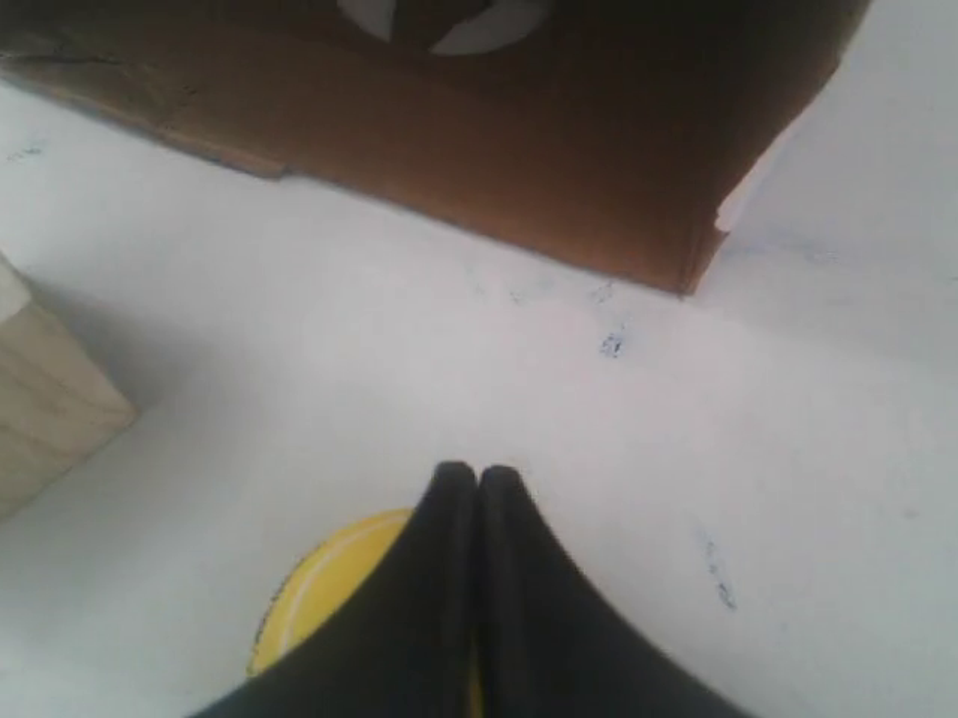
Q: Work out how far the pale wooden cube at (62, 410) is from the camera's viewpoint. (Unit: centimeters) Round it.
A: ~16 cm
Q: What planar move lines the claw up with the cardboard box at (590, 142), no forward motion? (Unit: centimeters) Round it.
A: Right by 4 cm; up by 4 cm
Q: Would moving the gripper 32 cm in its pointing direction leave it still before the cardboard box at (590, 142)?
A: No
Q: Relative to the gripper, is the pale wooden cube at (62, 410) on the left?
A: Yes
